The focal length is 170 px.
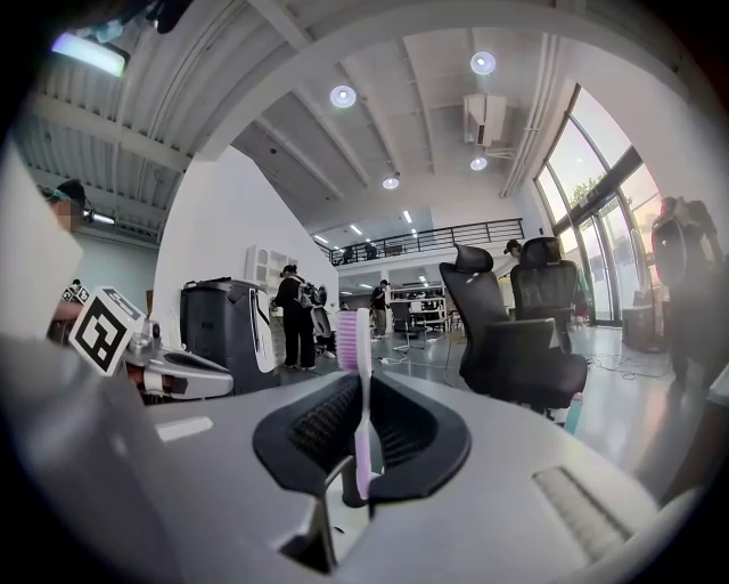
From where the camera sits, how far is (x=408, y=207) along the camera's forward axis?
5860 mm

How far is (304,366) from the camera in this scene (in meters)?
2.201

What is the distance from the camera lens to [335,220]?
6790 mm

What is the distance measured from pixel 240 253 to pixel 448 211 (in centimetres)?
605.6

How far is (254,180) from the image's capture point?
251.3cm

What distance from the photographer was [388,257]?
19.553ft

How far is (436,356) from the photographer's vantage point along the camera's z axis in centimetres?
261.3

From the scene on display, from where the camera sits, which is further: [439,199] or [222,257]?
[439,199]

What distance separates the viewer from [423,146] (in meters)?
4.424

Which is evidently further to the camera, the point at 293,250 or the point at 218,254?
the point at 293,250

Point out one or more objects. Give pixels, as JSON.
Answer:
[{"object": "pink toothbrush", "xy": [363, 454]}]

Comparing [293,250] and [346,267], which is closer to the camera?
[293,250]

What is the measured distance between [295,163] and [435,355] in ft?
21.497

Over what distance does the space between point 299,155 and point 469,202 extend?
5789 millimetres

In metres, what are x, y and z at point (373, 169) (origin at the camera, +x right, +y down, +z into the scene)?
(0.216, -4.285, 5.466)

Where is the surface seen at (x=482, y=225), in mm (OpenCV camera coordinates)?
(3776, -2073, 4837)

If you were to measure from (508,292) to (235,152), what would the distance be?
4.394 metres

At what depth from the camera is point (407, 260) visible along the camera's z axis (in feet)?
18.673
